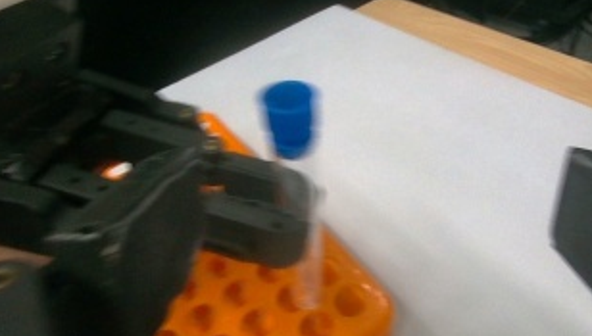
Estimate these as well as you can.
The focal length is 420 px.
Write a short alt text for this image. Black robot gripper with a blue-capped clear tube above an orange holed rack.
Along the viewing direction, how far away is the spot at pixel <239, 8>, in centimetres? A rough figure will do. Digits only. 106
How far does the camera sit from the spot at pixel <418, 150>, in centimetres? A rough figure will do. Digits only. 35
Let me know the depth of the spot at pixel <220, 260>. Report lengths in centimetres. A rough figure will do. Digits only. 26
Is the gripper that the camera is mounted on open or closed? It looks open, with one dark jaw on the left and the other far away at the right edge.
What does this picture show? A black robotic gripper holds a clear tube with a blue cap over an orange rack full of round holes, on a white surface.
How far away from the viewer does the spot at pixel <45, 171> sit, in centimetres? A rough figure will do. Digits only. 15
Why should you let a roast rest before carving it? Resting lets the juices settle back into the meat, so less runs out when it is cut.
